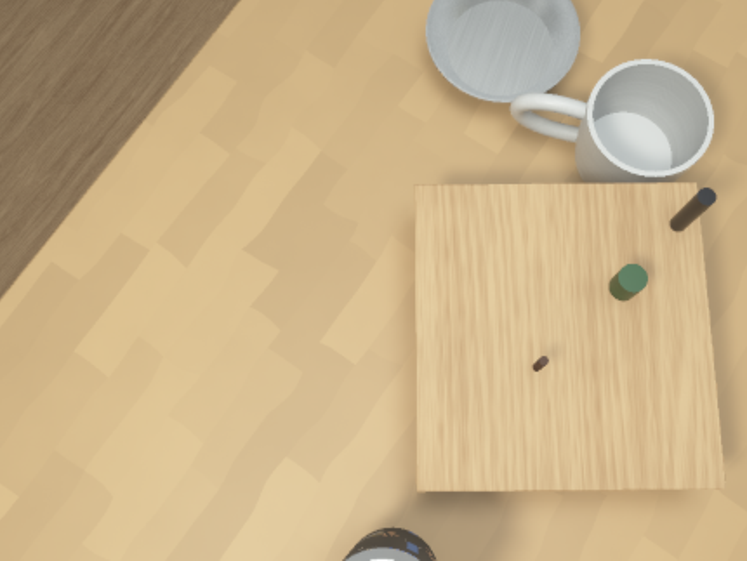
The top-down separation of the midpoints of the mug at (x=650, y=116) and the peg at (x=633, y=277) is 0.10 metres.
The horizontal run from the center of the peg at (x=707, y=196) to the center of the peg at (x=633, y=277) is 0.05 metres.
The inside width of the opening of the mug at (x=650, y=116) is 0.06 metres.
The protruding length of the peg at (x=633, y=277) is 0.02 metres.
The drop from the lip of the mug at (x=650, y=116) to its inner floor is 0.06 metres.
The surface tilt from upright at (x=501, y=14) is 90 degrees.
